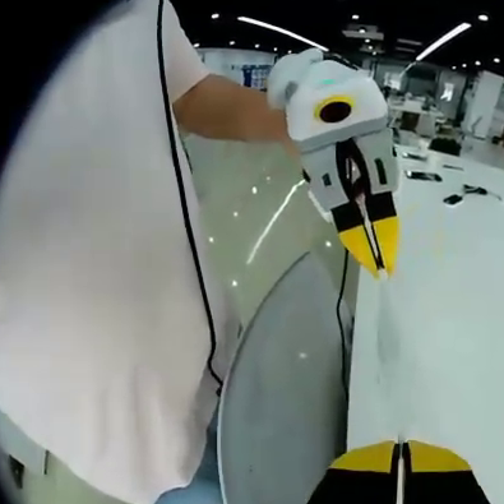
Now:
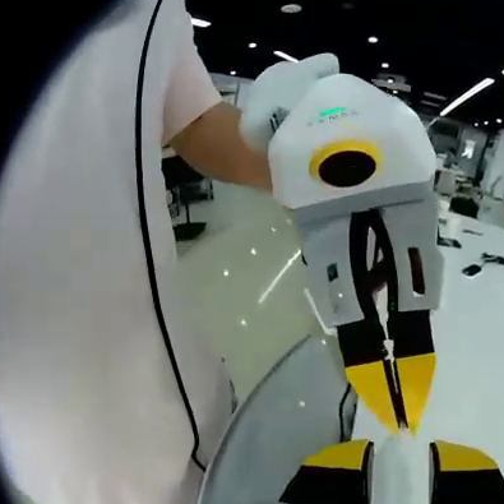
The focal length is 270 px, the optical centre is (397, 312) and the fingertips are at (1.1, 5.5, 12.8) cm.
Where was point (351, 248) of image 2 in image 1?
[337, 164]
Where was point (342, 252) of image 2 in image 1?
[332, 165]
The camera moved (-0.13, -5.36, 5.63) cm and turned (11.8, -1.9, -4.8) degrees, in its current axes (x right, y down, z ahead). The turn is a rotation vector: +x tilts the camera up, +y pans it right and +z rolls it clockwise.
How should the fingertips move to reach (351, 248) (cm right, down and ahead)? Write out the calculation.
Match in image 1: (337, 164)
Lens distortion: too large to triangulate
Depth by eye ~ 14.2 cm
Right of the camera ~ -2.5 cm
Down from the camera ~ -3.5 cm
Offset = (right, down, depth) - fingertips = (-2.5, -3.5, 14.2) - (1.1, 5.5, 12.8) = (-3.6, -9.0, 1.4) cm
Is that point where the fingertips would close? no
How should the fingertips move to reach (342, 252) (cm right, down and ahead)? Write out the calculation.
Match in image 1: (332, 165)
Lens distortion: too large to triangulate
Depth by eye ~ 14.0 cm
Right of the camera ~ -3.0 cm
Down from the camera ~ -3.2 cm
Offset = (right, down, depth) - fingertips = (-3.0, -3.2, 14.0) - (1.1, 5.5, 12.8) = (-4.1, -8.7, 1.2) cm
Is that point where the fingertips would close? no
